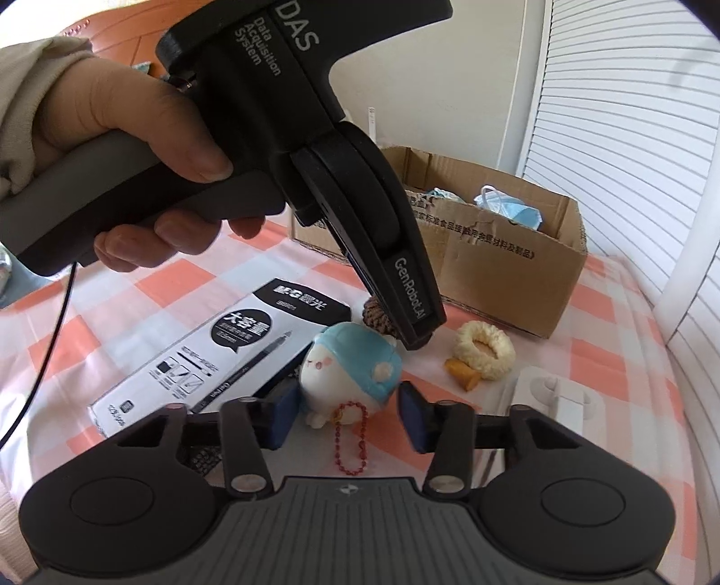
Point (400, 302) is 83 millimetres above the table.
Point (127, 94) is 151 millimetres above the table.
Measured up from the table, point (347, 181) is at 122 millimetres.
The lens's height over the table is 146 millimetres.
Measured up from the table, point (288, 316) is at 23 millimetres.
